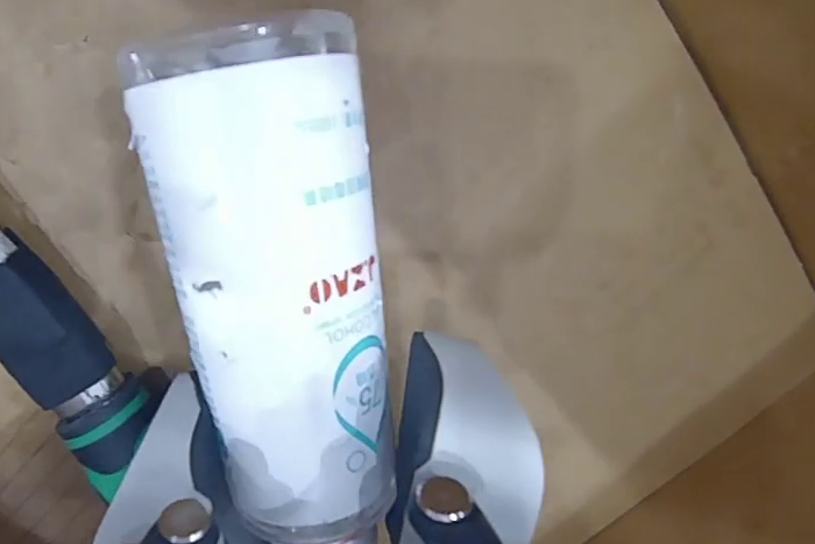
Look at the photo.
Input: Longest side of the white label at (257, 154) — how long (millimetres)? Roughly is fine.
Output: 80
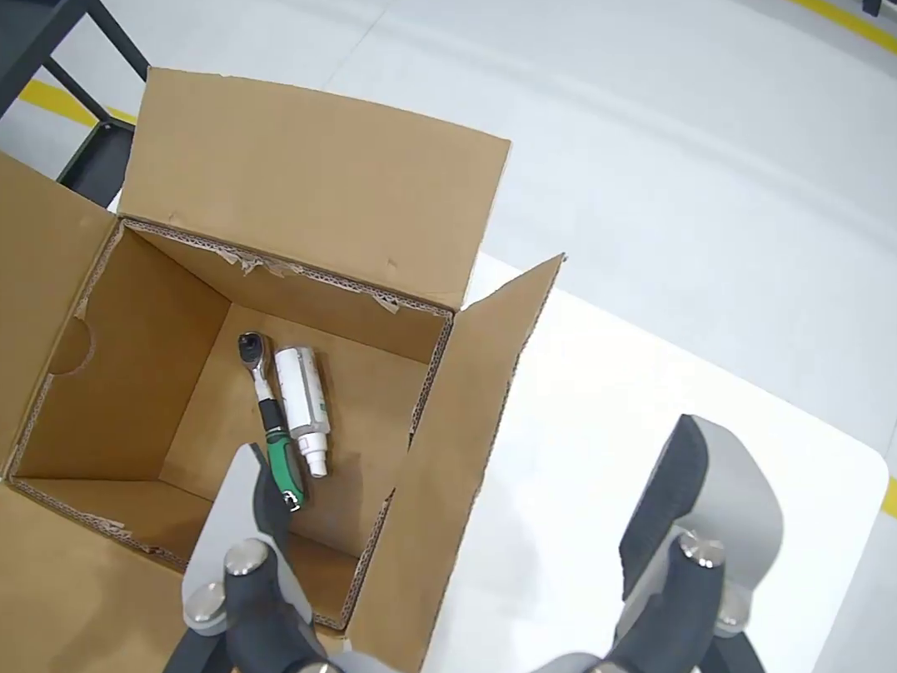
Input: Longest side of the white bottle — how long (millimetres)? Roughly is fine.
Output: 134
